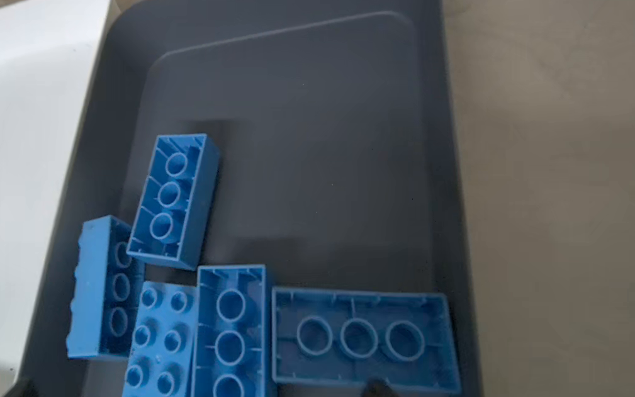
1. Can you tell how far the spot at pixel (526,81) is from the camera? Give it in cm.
22.8 centimetres
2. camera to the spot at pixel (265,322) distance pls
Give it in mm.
180 millimetres
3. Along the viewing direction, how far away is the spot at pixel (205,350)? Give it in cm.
18.3 centimetres
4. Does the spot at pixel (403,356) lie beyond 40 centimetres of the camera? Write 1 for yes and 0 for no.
0
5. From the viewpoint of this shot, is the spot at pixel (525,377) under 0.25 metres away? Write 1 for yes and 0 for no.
1
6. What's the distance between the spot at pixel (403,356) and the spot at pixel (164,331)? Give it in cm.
10.0 centimetres
